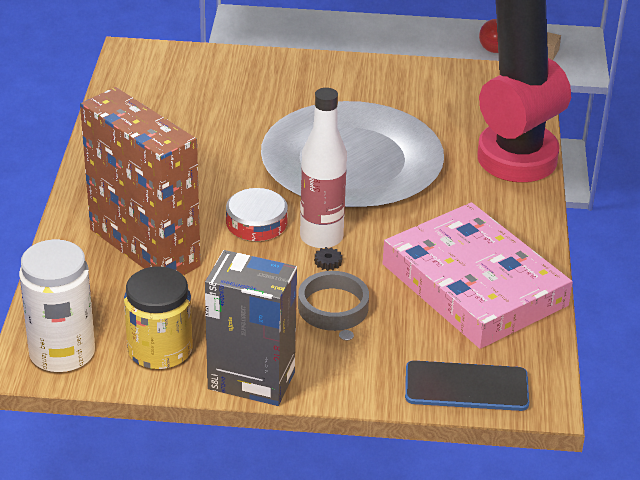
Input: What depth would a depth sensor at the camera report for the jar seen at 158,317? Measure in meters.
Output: 1.87
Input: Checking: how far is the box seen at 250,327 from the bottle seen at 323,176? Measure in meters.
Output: 0.31
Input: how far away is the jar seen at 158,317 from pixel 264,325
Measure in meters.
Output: 0.14
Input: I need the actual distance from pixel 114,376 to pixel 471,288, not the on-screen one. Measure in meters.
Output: 0.47
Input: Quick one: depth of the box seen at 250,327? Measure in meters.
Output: 1.82
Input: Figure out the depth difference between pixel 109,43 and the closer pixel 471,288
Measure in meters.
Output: 0.53
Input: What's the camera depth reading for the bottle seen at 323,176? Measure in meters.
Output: 2.06
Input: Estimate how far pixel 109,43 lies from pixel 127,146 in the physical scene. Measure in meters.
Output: 0.60
